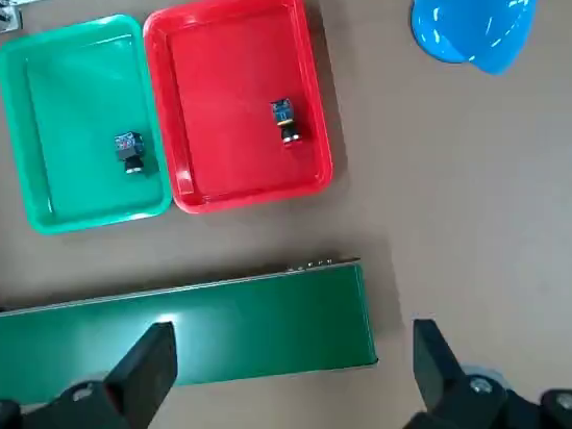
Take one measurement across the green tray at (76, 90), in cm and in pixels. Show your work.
True size ≈ 33.0 cm
Edges: (65, 28), (102, 223)
Apparent size = sqrt((102 - 65)^2 + (223 - 28)^2) = 198 px
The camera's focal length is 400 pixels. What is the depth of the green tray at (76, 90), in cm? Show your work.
Depth = focal length * true size / apparent size = 400 * 33.0 / 198 = 66.7 cm
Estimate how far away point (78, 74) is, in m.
0.69
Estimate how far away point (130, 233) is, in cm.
69.7
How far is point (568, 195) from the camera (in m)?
0.62
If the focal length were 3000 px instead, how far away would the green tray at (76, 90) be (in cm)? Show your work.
Depth = focal length * true size / apparent size = 3000 * 33.0 / 198 = 500.0 cm
